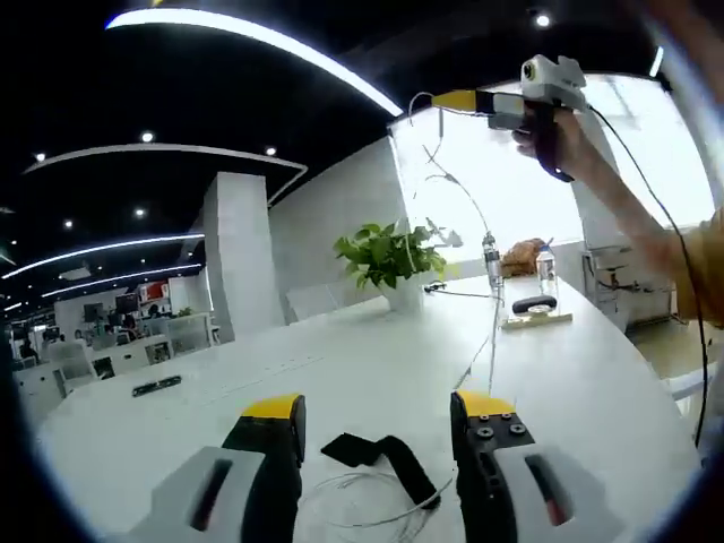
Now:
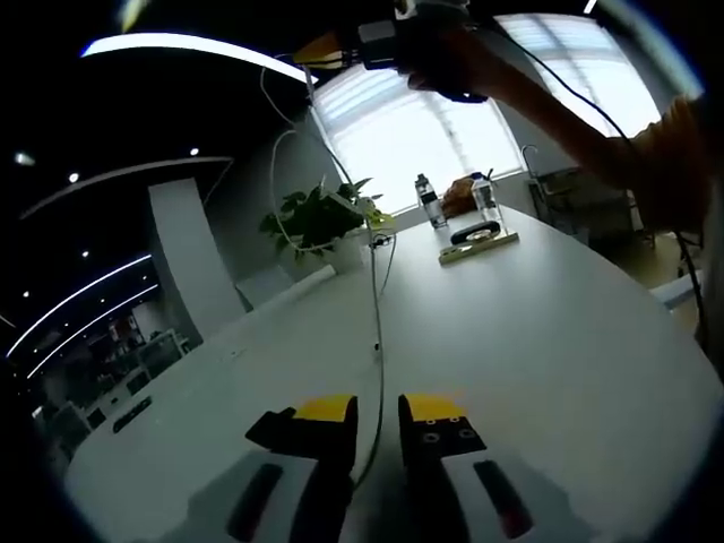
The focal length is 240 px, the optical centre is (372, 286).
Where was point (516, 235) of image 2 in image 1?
[570, 316]
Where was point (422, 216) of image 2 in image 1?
[480, 270]
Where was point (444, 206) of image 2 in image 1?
[502, 266]
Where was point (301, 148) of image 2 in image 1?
[374, 176]
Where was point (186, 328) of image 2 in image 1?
[220, 317]
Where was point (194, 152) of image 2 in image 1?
[270, 151]
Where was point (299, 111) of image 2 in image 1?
[378, 138]
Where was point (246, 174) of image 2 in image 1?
[315, 187]
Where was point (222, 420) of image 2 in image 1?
hidden
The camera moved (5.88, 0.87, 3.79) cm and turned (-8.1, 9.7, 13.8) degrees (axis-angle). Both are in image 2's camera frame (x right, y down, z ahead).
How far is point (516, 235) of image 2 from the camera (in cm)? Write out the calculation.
In image 1: (570, 316)
Lens distortion: too large to triangulate
Estimated depth ≈ 35.0 cm
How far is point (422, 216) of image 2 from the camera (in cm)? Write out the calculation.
In image 1: (480, 270)
Lens distortion: too large to triangulate
Estimated depth ≈ 217.8 cm
